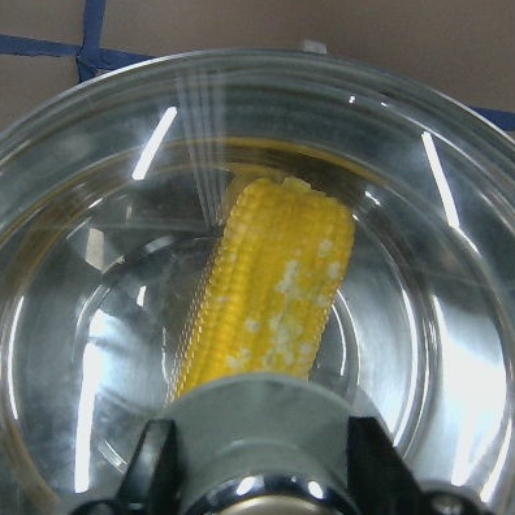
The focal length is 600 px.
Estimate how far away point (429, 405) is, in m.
0.267
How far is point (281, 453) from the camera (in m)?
0.135
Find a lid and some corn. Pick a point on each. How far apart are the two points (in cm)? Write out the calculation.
Lid: at (22, 324), depth ≈ 24.8 cm
Corn: at (280, 264), depth ≈ 22.9 cm
Offset across the image ≈ 10.7 cm
Depth offset = 24.8 - 22.9 = 1.9 cm
Distance = √(offset across the image² + depth offset²) = √(10.7² + 1.9²) = 10.9 cm
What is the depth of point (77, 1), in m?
0.305
